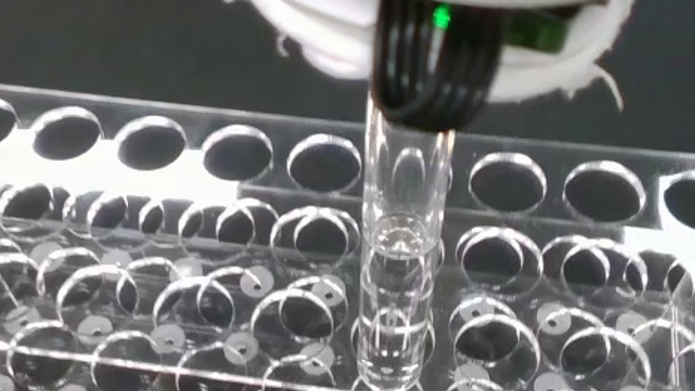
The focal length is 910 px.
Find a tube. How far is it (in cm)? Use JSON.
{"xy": [405, 159], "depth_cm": 16.0}
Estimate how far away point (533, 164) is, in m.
0.24
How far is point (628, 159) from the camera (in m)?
0.24
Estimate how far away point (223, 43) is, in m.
0.36
